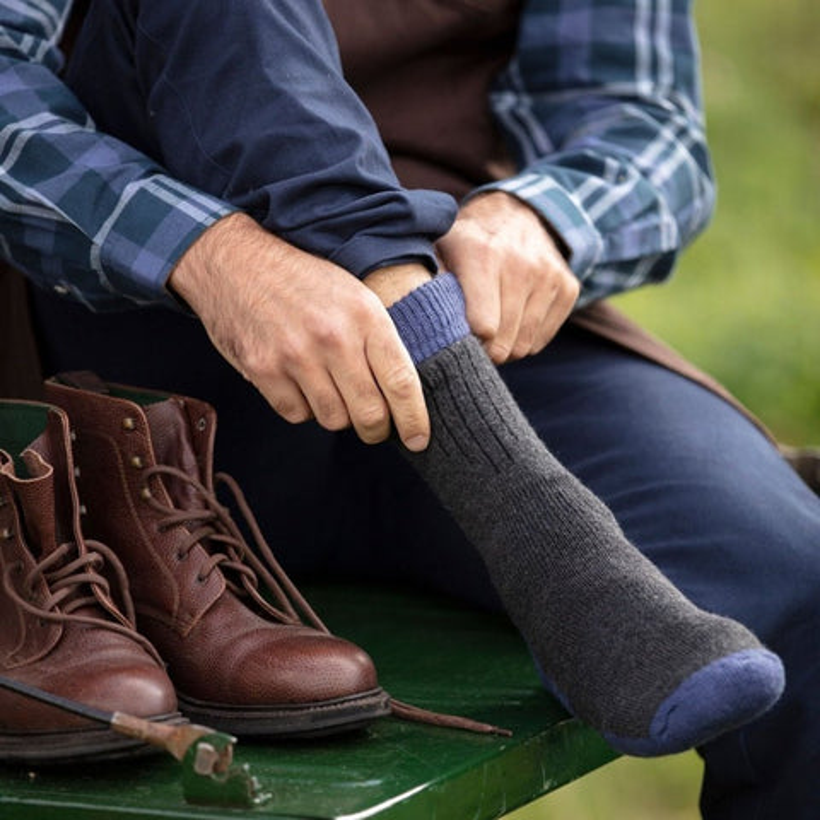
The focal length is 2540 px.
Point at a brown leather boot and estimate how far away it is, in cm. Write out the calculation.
Pixel: (207, 573)
Opposite edges: (74, 374), (316, 733)
Apparent span = sqrt((316 - 74)^2 + (733 - 374)^2) = 433 px
Real span ≈ 29.3 cm
Depth = focal length * real span / apparent span = 2540 * 29.3 / 433 = 171.9 cm
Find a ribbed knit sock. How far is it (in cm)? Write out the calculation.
Pixel: (571, 559)
Opposite edges: (390, 310), (704, 740)
Apparent span = sqrt((704 - 390)^2 + (740 - 310)^2) = 532 px
Real span ≈ 35.9 cm
Depth = focal length * real span / apparent span = 2540 * 35.9 / 532 = 171.4 cm
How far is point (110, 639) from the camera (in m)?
1.651
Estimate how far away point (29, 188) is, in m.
1.852
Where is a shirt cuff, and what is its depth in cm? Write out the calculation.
Pixel: (152, 238)
Opposite edges: (110, 289), (192, 188)
Apparent span = sqrt((192 - 110)^2 + (289 - 188)^2) = 130 px
Real span ≈ 9.2 cm
Depth = focal length * real span / apparent span = 2540 * 9.2 / 130 = 179.8 cm
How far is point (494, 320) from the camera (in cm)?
184.5
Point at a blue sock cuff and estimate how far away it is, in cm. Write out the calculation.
Pixel: (431, 316)
Opposite edges: (410, 356), (456, 279)
Apparent span = sqrt((456 - 410)^2 + (356 - 279)^2) = 90 px
Real span ≈ 6.2 cm
Depth = focal length * real span / apparent span = 2540 * 6.2 / 90 = 175.0 cm
